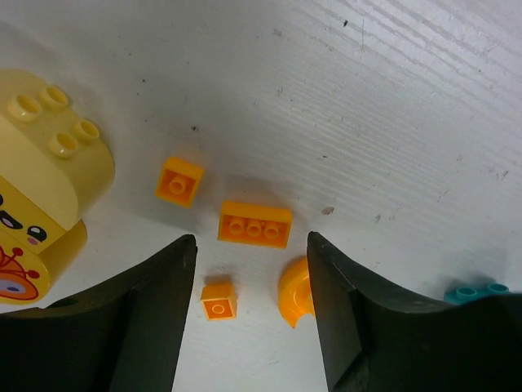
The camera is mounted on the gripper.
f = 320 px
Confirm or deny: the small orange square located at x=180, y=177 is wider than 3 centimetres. No.
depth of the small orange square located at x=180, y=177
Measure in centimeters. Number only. 13.4
